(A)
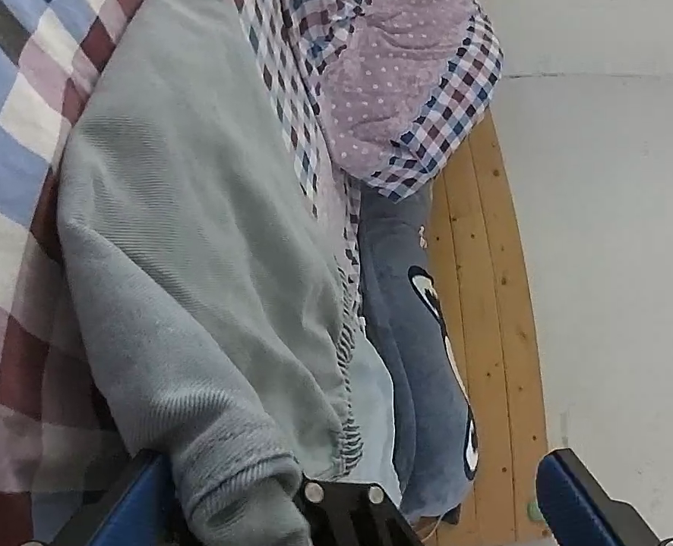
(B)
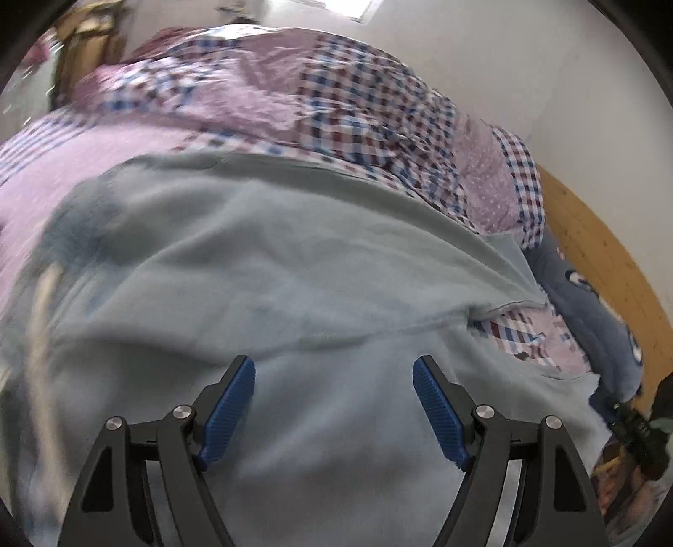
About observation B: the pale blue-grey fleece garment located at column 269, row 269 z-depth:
19.4 centimetres
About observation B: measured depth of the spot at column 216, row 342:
12.4 centimetres
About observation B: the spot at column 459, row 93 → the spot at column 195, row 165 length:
136.0 centimetres
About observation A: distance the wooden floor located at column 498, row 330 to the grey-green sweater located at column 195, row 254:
110.9 centimetres
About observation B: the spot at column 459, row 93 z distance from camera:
90.4 centimetres
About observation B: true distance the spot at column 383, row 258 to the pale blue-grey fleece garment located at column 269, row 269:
13.7 centimetres
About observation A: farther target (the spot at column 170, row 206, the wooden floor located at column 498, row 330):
the wooden floor located at column 498, row 330
